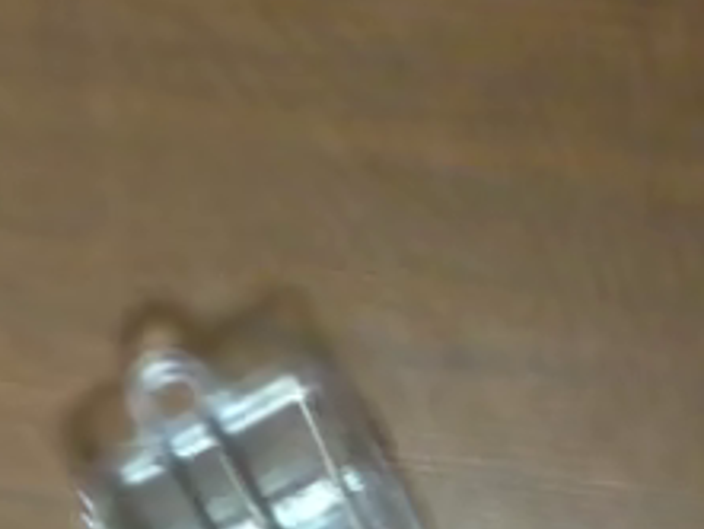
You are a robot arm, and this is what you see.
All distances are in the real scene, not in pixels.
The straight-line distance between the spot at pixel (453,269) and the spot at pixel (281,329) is 4.3 centimetres.
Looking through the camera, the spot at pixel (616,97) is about 26.1 centimetres away.
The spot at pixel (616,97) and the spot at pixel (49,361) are 14.6 centimetres apart.
